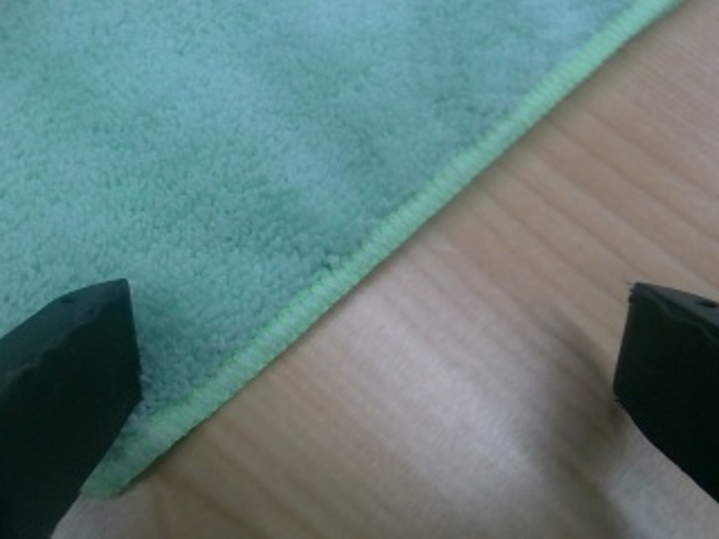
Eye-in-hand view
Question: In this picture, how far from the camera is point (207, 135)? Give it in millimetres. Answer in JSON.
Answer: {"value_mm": 106}

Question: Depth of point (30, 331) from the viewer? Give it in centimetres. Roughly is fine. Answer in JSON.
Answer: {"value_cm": 6}

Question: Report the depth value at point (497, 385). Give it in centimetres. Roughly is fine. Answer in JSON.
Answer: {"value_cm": 10}

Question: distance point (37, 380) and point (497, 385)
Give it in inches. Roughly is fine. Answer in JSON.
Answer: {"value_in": 3}

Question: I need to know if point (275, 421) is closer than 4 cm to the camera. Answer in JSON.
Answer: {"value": false}

